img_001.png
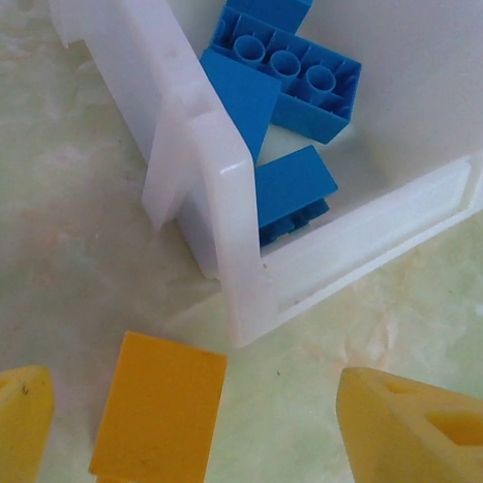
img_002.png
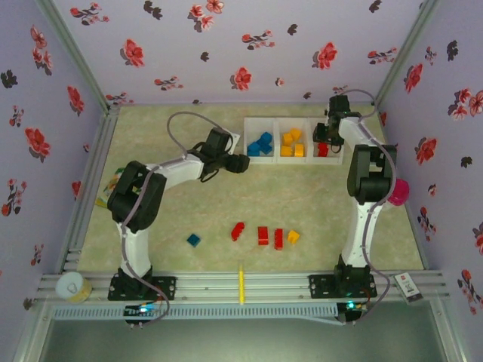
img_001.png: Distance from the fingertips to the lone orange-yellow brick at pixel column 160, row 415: 2.9cm.
